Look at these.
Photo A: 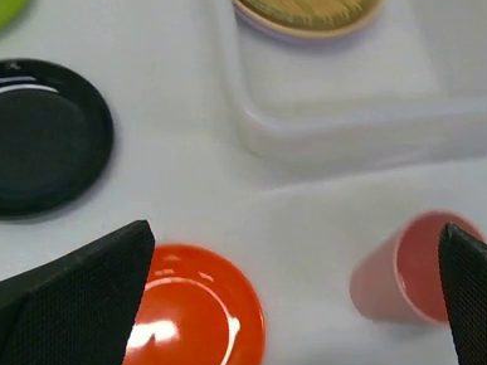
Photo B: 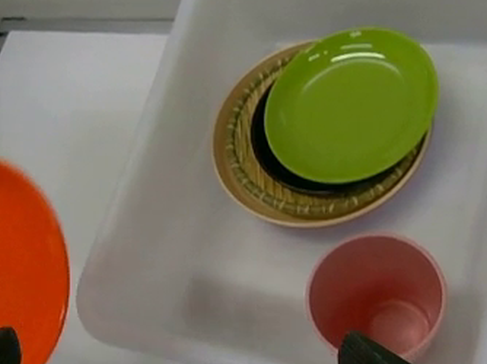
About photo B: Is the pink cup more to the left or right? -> right
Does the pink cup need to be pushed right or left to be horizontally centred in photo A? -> left
